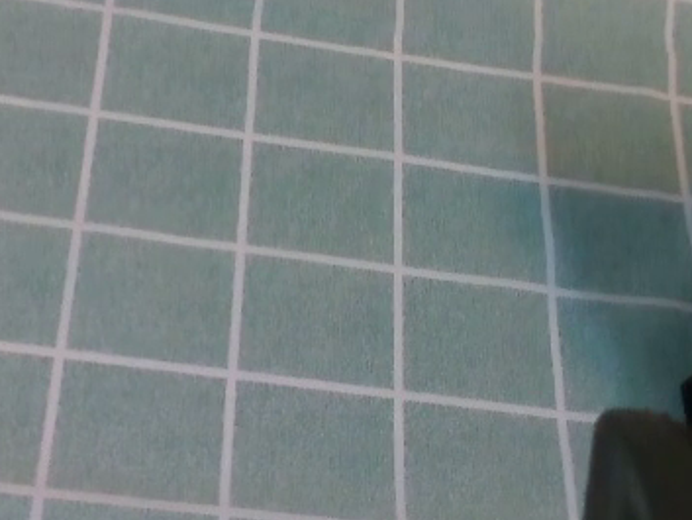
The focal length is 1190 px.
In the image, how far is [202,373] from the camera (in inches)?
12.73

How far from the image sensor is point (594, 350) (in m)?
0.356

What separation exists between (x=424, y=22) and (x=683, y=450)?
311mm

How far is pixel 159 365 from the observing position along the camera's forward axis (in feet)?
1.054

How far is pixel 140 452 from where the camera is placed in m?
0.309

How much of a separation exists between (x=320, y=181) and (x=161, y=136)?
0.050 meters

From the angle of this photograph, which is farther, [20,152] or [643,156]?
[643,156]

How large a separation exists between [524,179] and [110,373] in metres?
0.145

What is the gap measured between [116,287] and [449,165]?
11.3cm

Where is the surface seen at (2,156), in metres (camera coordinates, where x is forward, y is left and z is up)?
(0.339, 0.100, 0.030)

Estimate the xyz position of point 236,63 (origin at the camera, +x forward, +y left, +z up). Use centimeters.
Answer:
(37.4, 3.5, 6.2)

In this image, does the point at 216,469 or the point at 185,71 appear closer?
the point at 216,469

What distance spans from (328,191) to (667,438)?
259 mm

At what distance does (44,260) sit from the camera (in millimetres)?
327

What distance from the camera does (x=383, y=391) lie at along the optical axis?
334 mm

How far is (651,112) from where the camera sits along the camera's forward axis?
402mm

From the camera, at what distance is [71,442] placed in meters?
0.306

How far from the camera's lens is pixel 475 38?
15.77 inches

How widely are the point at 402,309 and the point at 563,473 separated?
6.3cm

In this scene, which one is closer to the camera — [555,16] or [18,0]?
[18,0]

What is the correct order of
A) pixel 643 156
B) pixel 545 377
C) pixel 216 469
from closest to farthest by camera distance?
1. pixel 216 469
2. pixel 545 377
3. pixel 643 156

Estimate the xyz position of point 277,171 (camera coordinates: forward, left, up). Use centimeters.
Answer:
(35.9, 2.1, 2.7)

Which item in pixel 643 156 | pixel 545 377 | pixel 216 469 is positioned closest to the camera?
pixel 216 469
